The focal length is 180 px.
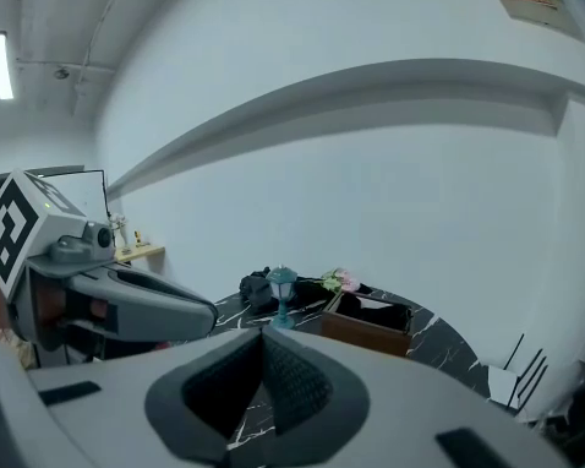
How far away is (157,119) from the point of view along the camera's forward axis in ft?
3.068

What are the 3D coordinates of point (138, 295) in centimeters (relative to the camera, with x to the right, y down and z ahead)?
(-9.4, 3.9, 8.7)

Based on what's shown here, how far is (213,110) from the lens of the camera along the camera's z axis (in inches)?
28.00

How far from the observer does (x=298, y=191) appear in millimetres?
782

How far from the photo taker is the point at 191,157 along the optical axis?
1048 mm

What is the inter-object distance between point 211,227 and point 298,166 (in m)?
0.667

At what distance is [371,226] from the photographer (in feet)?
2.229

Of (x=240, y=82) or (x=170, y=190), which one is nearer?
(x=240, y=82)

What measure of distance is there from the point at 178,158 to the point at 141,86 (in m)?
0.860

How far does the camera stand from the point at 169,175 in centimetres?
120.4

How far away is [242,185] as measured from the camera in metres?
0.904

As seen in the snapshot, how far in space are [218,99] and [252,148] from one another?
0.921 feet

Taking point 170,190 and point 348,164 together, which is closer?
point 348,164

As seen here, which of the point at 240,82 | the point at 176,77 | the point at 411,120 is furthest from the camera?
the point at 176,77

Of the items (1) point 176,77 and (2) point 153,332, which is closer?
(2) point 153,332

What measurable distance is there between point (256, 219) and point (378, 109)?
705mm

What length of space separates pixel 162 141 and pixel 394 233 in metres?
1.371

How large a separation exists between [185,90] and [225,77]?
34.1 centimetres

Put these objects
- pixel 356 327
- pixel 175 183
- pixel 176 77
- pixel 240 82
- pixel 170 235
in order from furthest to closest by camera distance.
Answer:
1. pixel 170 235
2. pixel 175 183
3. pixel 176 77
4. pixel 240 82
5. pixel 356 327

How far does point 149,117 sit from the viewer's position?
38.57 inches

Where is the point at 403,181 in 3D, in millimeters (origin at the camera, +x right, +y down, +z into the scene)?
(389, -179, 602)

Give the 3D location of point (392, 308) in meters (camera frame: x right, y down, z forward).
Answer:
(0.229, 0.164, 0.385)

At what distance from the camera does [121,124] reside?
1.266m
